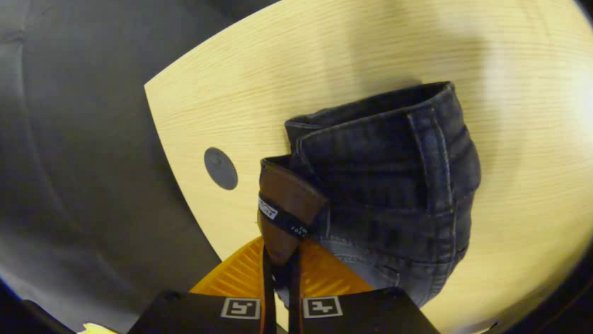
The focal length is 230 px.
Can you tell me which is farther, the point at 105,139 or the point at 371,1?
the point at 105,139

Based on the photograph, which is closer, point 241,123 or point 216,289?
point 216,289

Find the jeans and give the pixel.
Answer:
(398, 178)

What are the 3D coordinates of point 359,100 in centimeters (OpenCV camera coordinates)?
(4.0, -4.5, 13.2)

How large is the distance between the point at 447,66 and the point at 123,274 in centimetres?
46.3

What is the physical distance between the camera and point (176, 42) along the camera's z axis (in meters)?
0.296

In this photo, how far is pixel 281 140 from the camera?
0.187m

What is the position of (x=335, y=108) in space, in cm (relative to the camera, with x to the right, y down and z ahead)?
(2.6, -4.3, 14.3)

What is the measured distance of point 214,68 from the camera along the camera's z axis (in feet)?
0.620

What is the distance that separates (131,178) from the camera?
268 millimetres

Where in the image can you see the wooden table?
(532, 93)

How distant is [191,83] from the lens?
0.703 feet

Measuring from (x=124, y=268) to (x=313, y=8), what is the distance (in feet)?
1.423

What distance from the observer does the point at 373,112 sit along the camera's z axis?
12.6 cm

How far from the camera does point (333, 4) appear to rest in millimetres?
110

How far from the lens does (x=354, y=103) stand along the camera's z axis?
5.25 inches

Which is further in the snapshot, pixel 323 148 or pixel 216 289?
pixel 323 148

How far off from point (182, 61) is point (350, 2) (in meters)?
0.197

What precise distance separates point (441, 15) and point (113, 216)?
421 mm
